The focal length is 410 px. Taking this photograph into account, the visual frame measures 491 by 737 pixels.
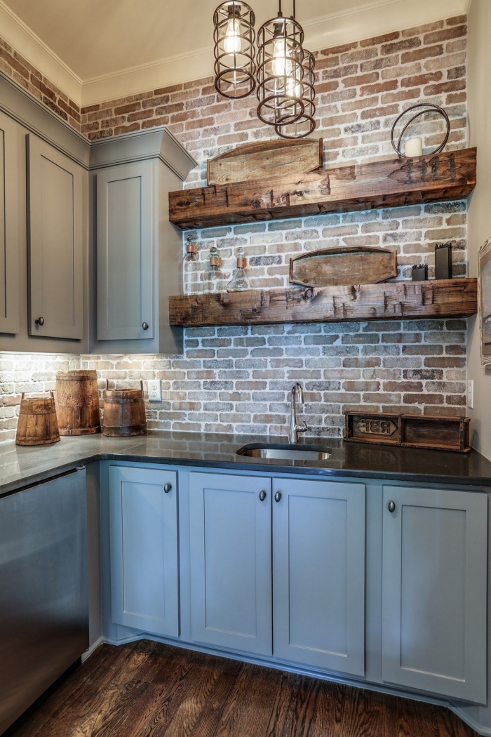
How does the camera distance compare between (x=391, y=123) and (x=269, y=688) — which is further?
(x=391, y=123)

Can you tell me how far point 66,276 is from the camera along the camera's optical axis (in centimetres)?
222

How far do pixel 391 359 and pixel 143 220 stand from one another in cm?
151

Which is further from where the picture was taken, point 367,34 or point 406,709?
point 367,34

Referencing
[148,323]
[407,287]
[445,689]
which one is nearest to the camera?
[445,689]

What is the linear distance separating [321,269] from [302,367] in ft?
1.75

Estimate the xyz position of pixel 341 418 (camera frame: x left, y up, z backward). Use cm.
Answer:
(-51, -27, -221)

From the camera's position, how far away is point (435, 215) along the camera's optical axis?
6.72ft

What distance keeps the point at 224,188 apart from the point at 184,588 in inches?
77.5

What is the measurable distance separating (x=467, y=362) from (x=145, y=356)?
1.78 metres

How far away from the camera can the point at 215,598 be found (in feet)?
5.89

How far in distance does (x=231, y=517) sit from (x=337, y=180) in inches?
65.0

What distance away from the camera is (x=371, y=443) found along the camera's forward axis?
204cm

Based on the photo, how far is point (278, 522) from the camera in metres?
1.70

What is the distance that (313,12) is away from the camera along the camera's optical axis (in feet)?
7.11

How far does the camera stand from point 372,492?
1595 mm

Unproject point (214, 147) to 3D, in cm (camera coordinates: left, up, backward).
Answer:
(18, 130, -244)

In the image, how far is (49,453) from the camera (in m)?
1.90

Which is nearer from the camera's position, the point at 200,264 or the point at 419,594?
the point at 419,594

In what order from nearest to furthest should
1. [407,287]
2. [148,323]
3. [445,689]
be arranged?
[445,689]
[407,287]
[148,323]

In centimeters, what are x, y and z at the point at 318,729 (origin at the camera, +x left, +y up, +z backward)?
(-26, -130, -150)

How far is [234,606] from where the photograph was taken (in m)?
1.77

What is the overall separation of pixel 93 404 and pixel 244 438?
3.05 feet
